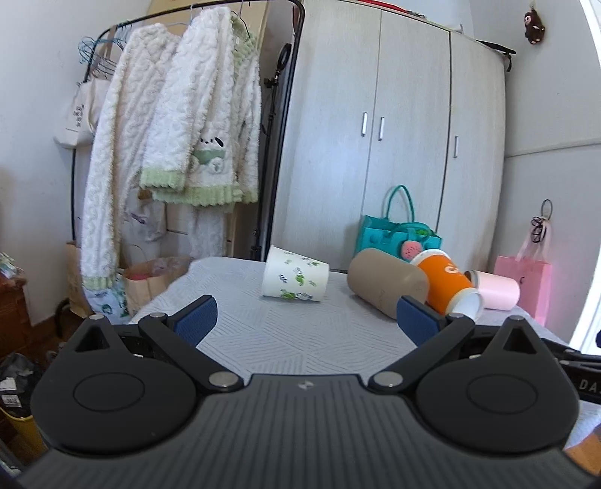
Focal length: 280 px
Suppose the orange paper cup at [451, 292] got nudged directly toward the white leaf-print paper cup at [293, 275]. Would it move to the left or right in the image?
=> left
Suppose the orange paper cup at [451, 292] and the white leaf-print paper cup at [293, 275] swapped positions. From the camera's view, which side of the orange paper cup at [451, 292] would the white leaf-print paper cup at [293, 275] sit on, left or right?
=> right
